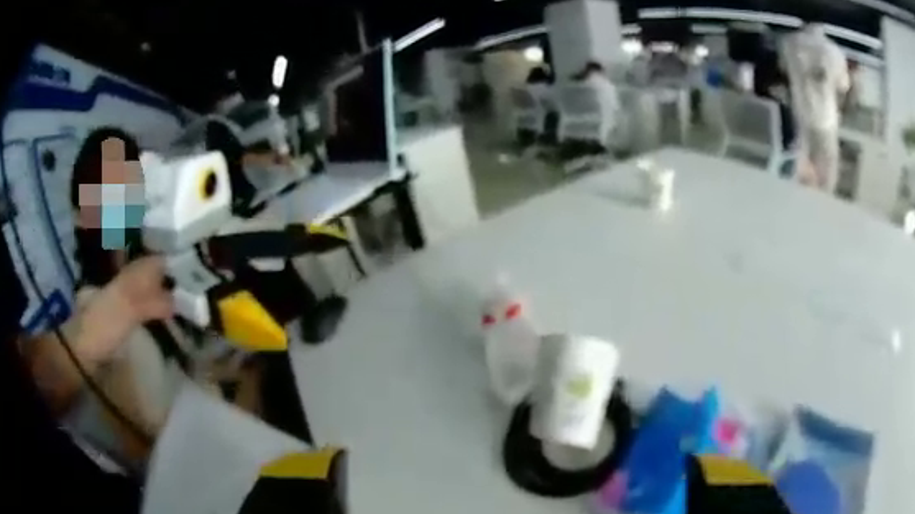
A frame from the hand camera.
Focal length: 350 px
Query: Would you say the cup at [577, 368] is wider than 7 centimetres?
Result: Nope.
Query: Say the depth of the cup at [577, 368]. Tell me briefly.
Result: Estimated at 25 centimetres.
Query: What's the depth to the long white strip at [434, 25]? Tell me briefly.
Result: 383 centimetres from the camera.
